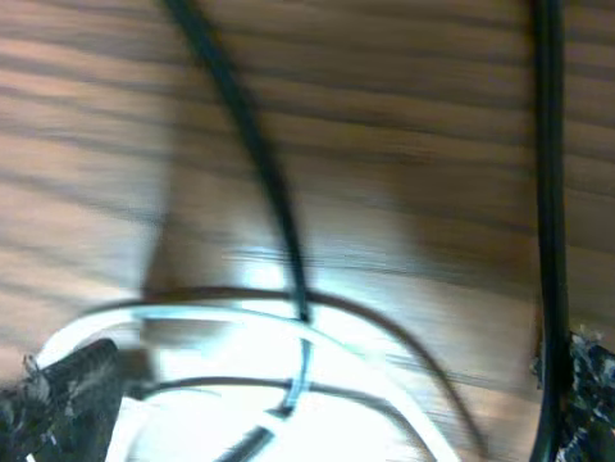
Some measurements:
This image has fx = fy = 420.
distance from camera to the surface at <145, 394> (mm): 114
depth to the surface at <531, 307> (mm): 91
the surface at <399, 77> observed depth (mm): 80
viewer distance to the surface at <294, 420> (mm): 110
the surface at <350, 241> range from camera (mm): 92
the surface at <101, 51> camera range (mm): 87
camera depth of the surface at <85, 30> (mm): 86
